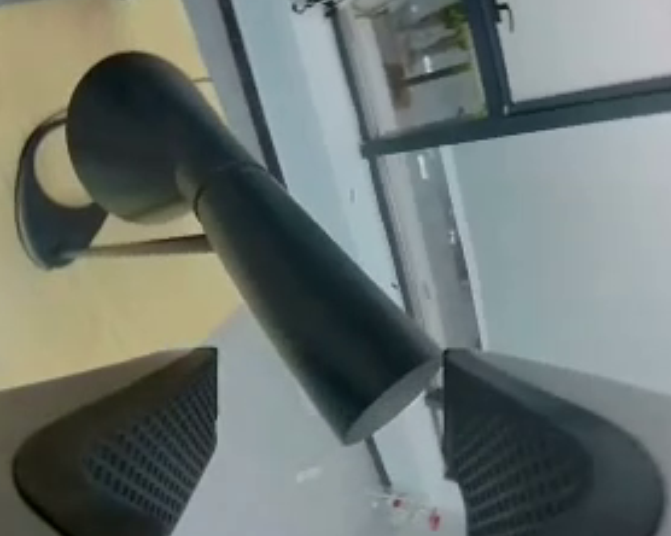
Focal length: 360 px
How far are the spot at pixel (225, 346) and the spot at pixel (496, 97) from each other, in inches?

59.6

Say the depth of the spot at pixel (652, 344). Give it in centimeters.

147.9

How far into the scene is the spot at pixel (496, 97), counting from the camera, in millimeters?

1244

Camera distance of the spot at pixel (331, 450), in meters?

2.199

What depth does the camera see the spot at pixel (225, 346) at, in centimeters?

155.8

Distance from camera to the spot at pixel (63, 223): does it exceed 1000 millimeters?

no

